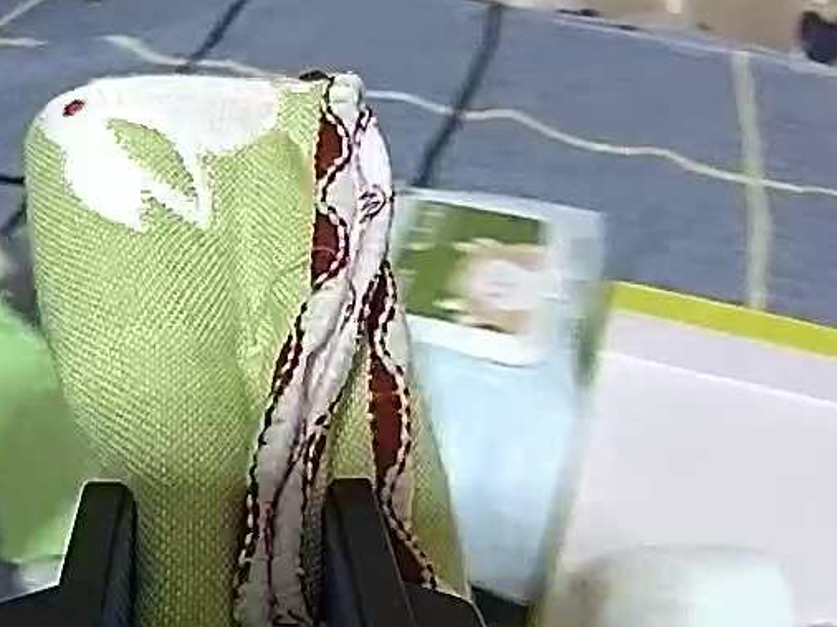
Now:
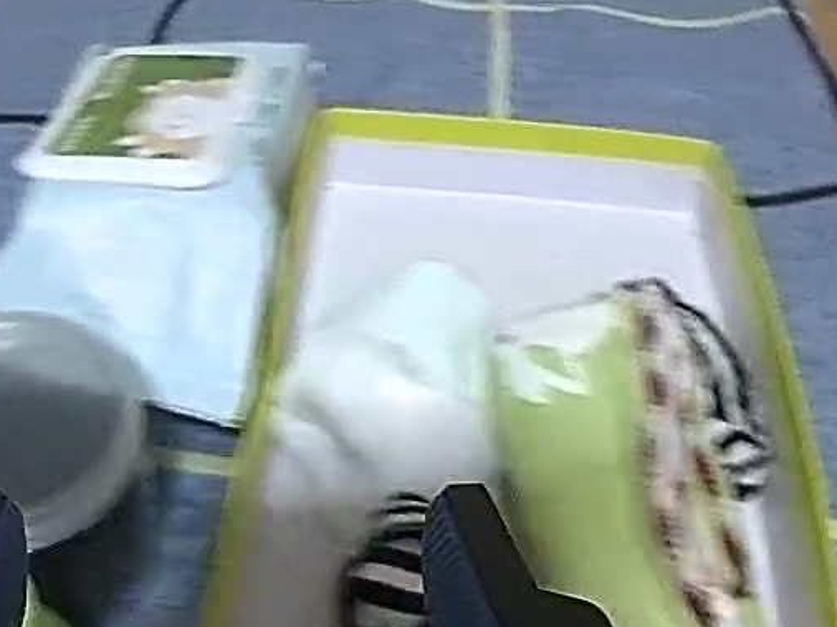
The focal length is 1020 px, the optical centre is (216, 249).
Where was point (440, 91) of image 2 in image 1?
[703, 268]
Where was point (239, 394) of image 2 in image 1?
[532, 575]
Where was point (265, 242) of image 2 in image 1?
[572, 427]
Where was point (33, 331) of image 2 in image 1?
hidden
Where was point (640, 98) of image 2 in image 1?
out of view
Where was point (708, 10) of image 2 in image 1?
out of view
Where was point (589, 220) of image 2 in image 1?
out of view
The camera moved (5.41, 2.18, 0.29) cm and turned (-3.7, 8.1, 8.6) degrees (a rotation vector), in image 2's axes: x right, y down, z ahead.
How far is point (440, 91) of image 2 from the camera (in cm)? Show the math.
Same point in image 1: (703, 268)
Lens distortion: too large to triangulate
Depth: about 44.5 cm
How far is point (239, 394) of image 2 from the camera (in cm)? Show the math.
Same point in image 1: (532, 575)
Lens distortion: too large to triangulate
Depth: about 27.5 cm
